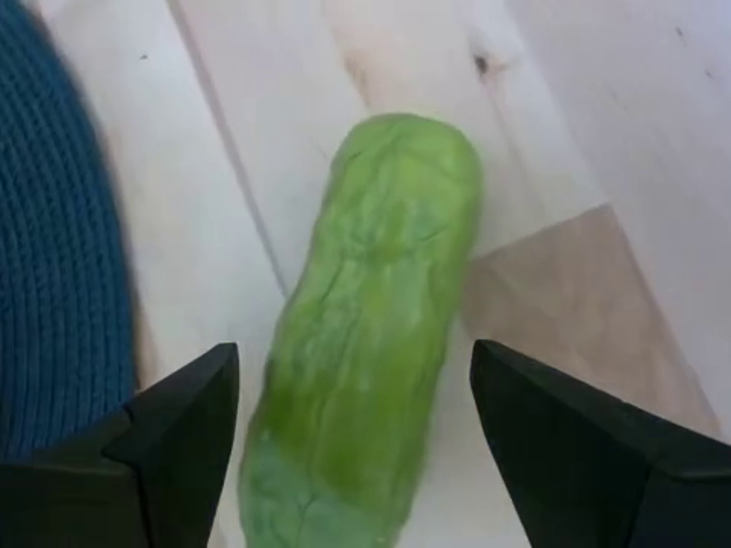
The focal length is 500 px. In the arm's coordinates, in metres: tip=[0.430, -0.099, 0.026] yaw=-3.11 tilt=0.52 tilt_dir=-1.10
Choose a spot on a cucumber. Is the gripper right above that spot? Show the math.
Cucumber: pixel (358, 350)
Spot straight below the gripper: (354, 365)
Offset right in the image: about 0.002 m
Offset up in the image: about 0.003 m
Image right, in the arm's axes = (cos(yaw), sin(yaw)) = (cos(-3.11), sin(-3.11)) = (-1.000, -0.032)
Image up, in the arm's axes = (-sin(yaw), cos(yaw)) = (0.032, -1.000)
Move = offset right * image right + offset up * image up = 0.002 * (-1.000, -0.032) + 0.003 * (0.032, -1.000) = (-0.002, -0.003) m
New position = tip + move = (0.430, -0.099) + (-0.002, -0.003) = (0.428, -0.102) m
Length of the move = sqrt((-0.002)^2 + (-0.003)^2) = 0.004 m
Lined up (within 0.02 m)? 0.004 < 0.02, so yes
